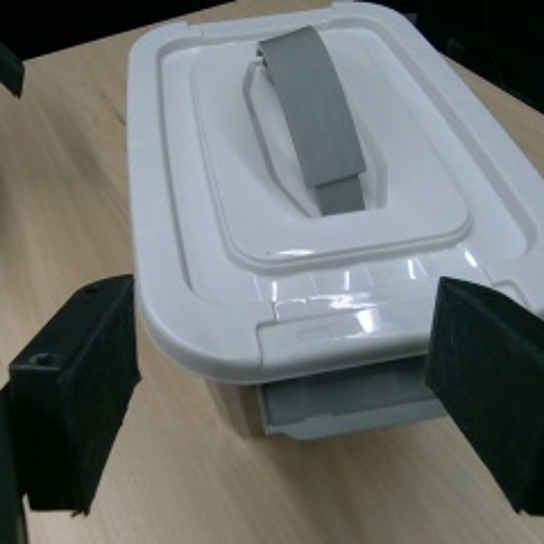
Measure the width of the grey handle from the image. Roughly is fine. 1in
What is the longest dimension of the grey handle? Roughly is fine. 3in
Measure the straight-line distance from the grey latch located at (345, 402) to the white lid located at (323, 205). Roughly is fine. 3in
